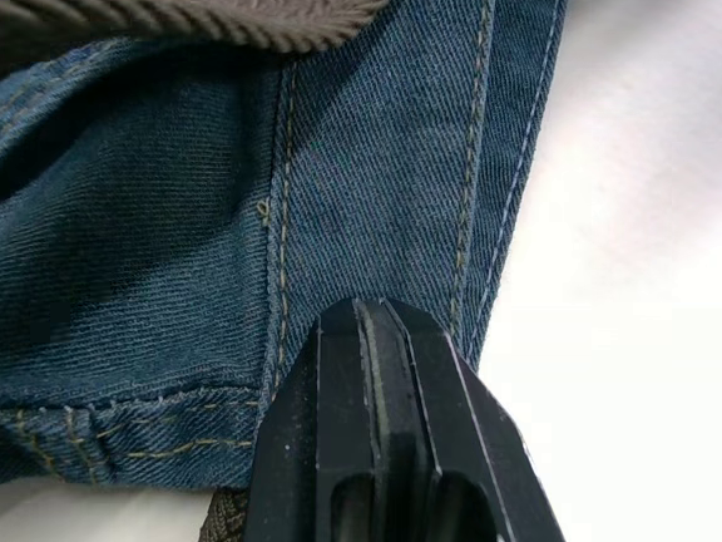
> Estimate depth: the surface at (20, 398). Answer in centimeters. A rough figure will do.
7 cm
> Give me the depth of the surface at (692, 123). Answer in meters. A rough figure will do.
0.12 m
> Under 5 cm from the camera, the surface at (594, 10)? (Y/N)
N
